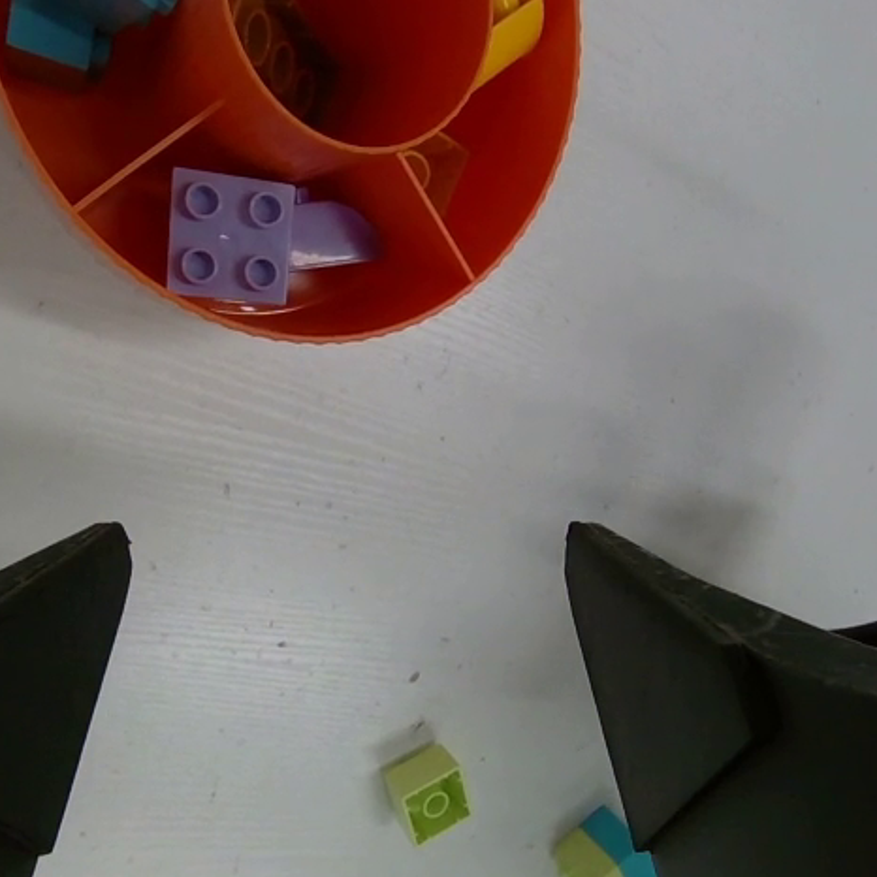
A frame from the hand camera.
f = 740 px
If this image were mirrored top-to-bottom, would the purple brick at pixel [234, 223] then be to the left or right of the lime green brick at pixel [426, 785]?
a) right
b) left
b
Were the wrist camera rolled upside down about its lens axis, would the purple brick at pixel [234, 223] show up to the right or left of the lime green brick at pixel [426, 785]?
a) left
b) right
b
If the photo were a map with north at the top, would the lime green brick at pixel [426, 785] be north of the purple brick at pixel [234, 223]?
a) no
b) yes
a
